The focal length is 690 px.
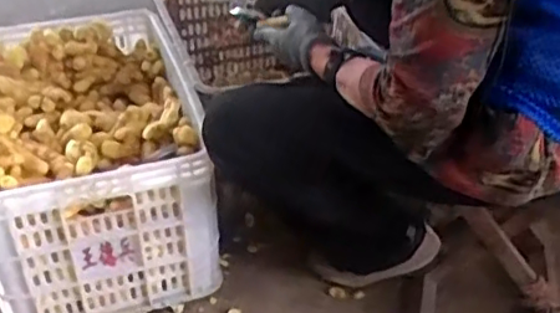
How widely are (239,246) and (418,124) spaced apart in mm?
478

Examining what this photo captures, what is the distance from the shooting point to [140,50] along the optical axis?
1.276 meters

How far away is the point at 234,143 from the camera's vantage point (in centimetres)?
88.5

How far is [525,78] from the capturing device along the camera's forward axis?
78.4cm

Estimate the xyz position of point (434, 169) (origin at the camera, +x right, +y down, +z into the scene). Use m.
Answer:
(0.193, 0.016, 0.853)

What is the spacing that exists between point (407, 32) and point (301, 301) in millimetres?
501

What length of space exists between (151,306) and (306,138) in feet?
1.359

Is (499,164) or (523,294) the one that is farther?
(523,294)

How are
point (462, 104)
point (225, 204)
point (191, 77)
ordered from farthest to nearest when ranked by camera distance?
1. point (225, 204)
2. point (191, 77)
3. point (462, 104)

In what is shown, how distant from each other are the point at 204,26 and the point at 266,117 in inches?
22.43

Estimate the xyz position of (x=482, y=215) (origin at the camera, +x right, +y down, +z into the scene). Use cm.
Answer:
(28.6, 8.4, 96.8)

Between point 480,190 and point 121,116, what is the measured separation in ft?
1.839

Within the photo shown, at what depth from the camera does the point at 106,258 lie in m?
1.032

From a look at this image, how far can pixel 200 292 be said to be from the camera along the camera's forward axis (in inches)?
44.06

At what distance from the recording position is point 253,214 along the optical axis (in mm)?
1243

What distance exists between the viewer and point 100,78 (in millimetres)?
1219

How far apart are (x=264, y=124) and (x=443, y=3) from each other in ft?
0.870

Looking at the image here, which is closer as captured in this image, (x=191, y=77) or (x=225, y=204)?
(x=191, y=77)

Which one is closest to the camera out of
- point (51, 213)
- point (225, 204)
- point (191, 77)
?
point (51, 213)

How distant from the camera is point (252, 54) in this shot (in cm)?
140.9

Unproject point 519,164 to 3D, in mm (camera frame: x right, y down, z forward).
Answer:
(284, 10, 808)

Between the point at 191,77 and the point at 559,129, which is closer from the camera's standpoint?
the point at 559,129

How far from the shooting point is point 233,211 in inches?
49.01
